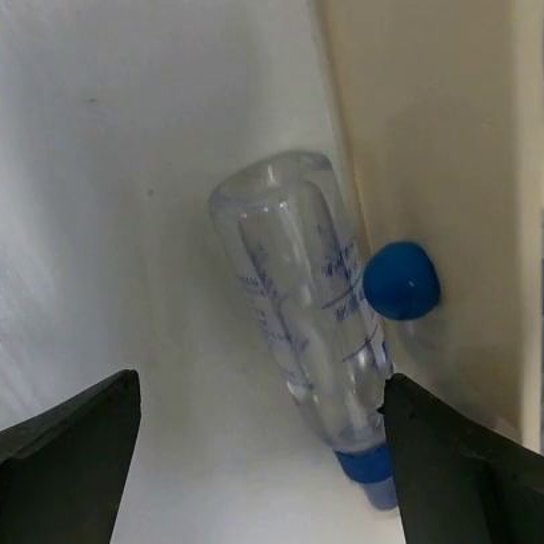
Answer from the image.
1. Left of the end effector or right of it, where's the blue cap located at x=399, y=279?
Right
